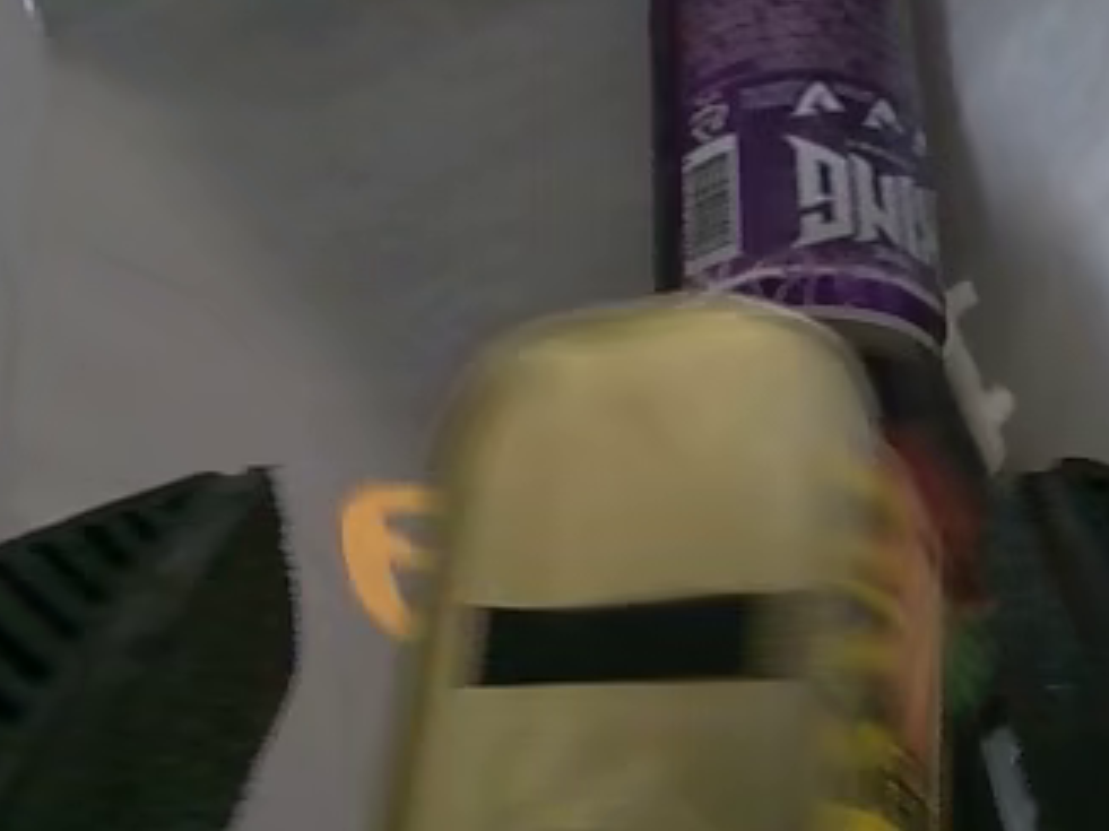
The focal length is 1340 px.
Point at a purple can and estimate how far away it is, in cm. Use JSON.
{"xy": [798, 198], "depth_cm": 23.4}
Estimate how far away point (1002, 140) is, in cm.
29.5
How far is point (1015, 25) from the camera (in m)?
0.307
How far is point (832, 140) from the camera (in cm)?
24.0
